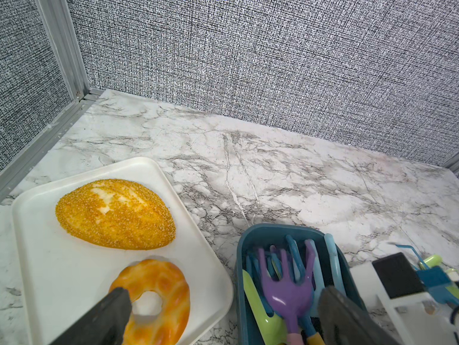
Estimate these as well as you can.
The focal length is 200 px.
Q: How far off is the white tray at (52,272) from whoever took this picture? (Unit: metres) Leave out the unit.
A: 0.258
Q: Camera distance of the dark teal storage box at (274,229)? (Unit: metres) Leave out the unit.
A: 0.299
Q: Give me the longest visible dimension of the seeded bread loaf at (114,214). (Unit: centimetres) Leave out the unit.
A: 16.4
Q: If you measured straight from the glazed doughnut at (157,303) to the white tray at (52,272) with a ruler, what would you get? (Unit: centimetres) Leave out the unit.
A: 14.2
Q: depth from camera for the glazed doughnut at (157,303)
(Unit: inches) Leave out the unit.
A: 10.2
